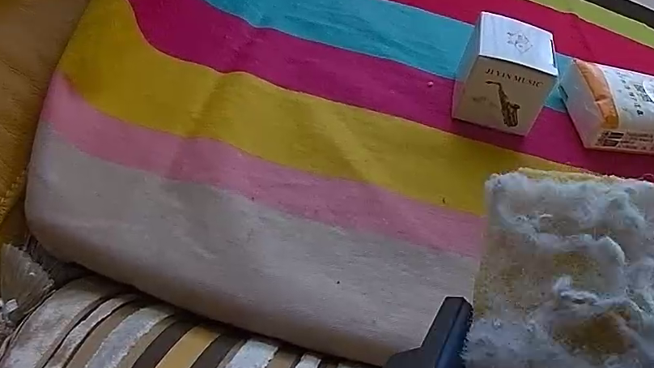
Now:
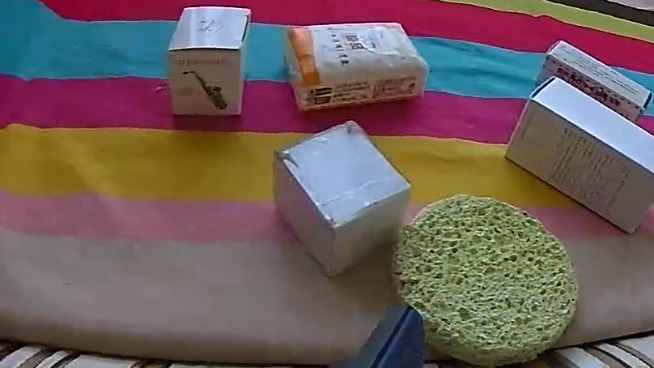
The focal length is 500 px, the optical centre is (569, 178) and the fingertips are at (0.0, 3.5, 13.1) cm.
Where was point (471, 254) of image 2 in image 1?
out of view
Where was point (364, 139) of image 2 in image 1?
out of view
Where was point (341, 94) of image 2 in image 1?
[627, 141]
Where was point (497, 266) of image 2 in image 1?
out of view
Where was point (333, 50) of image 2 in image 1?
[628, 98]
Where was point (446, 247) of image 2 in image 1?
out of view
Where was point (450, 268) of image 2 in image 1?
out of view
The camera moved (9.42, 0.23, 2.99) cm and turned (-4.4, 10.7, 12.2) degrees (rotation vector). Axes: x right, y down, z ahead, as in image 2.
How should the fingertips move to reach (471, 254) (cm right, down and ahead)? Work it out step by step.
Match in image 1: out of view, so can't triangulate
Estimated depth ≈ 20.2 cm
Right of the camera = (x − centre x) × depth ÷ focal length = (471 − 569) × 20.2 ÷ 500 = -4.0 cm
Down from the camera = (y − centre y) × depth ÷ focal length = (254 − 178) × 20.2 ÷ 500 = 3.1 cm
Offset = (right, down, depth) − fingertips = (-4.0, 3.1, 20.2) − (0.0, 3.5, 13.1) = (-4.0, -0.4, 7.1) cm
Would the fingertips close on that exact spot? no
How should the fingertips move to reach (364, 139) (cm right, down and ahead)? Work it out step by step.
Match in image 1: out of view, so can't triangulate
Estimated depth ≈ 19.6 cm
Right of the camera ≈ -8.6 cm
Down from the camera ≈ -1.7 cm
Offset = (right, down, depth) − fingertips = (-8.6, -1.7, 19.6) − (0.0, 3.5, 13.1) = (-8.6, -5.2, 6.5) cm
Would the fingertips close on that exact spot? no
